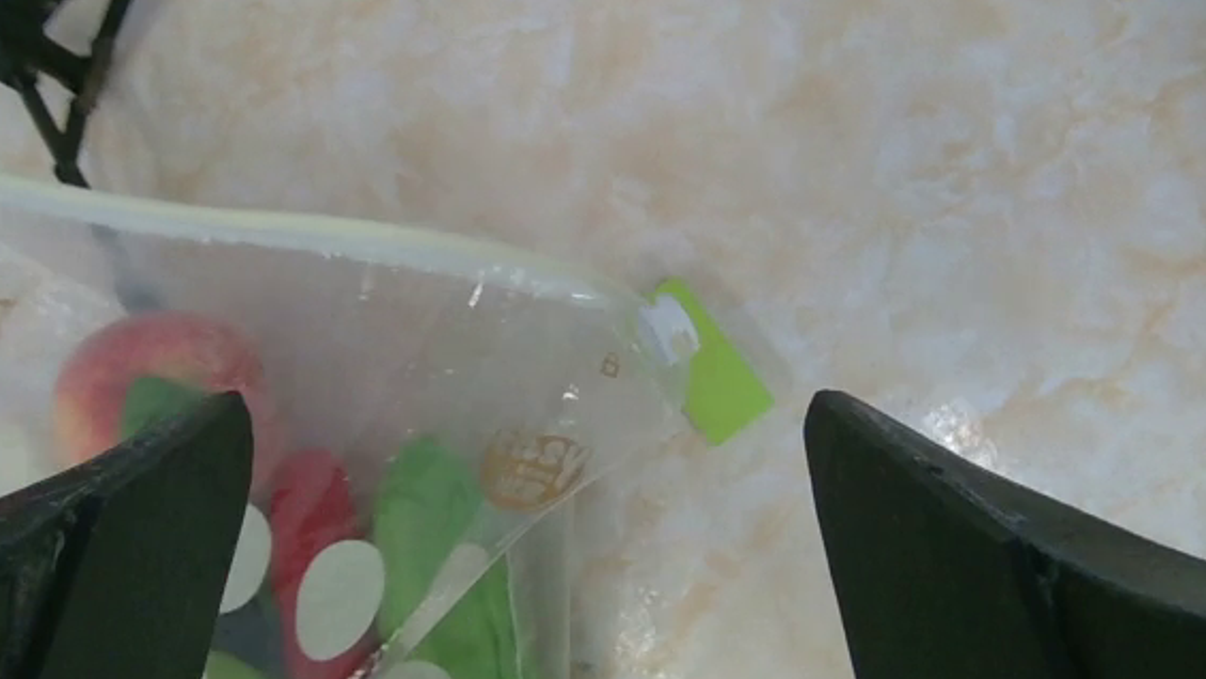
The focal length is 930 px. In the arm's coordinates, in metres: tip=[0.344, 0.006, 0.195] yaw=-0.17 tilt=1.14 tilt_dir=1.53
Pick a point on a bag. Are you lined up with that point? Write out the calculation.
Bag: pixel (430, 633)
Going straight down, the gripper lands at: (676, 470)
Error right in the picture: about -0.059 m
Error up in the picture: about -0.048 m
Picture right, in the arm's axes = (cos(yaw), sin(yaw)) = (cos(-0.17), sin(-0.17)) = (0.986, -0.169)
Picture up, in the arm's axes = (-sin(yaw), cos(yaw)) = (0.169, 0.986)
Move = error right * picture right + error up * picture up = -0.059 * (0.986, -0.169) + (-0.048) * (0.169, 0.986) = (-0.066, -0.037) m
New position = tip + move = (0.344, 0.006) + (-0.066, -0.037) = (0.278, -0.031) m
Length of the move = sqrt((-0.066)^2 + (-0.037)^2) = 0.076 m
Lined up (within 0.02 m)? 0.076 >= 0.02, so no
